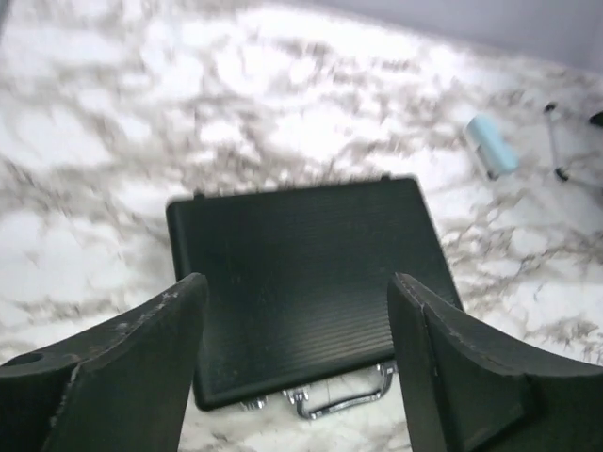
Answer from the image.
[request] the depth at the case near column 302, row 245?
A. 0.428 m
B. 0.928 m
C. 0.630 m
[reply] A
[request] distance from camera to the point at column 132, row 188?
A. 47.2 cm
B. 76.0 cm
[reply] A
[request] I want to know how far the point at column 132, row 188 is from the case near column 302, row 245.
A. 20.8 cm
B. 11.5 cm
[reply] A
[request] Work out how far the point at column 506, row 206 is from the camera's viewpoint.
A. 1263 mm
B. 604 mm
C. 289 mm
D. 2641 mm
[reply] B
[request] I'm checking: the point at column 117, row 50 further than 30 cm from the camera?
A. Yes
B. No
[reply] A
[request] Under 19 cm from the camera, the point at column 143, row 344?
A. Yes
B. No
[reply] A
